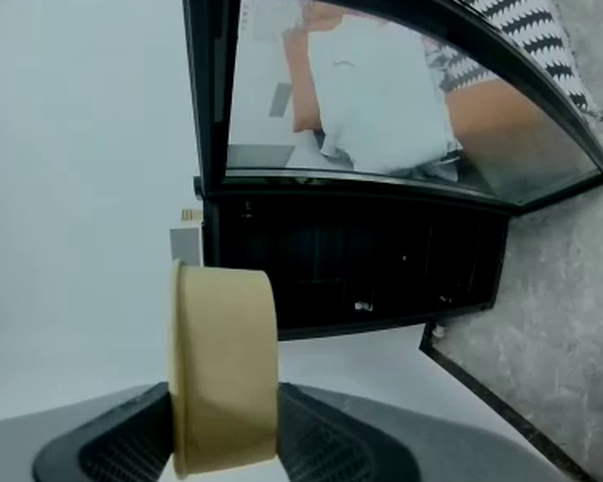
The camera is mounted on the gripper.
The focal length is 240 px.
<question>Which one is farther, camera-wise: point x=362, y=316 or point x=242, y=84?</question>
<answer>point x=362, y=316</answer>
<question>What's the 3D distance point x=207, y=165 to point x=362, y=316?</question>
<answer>approx. 55.7 centimetres</answer>
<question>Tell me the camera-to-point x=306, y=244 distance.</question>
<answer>approx. 84.4 centimetres</answer>
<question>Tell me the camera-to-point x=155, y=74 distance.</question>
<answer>approx. 65.2 centimetres</answer>
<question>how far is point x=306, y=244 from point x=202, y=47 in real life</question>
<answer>approx. 70.8 centimetres</answer>
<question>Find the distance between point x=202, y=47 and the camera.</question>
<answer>approx. 16.4 centimetres</answer>
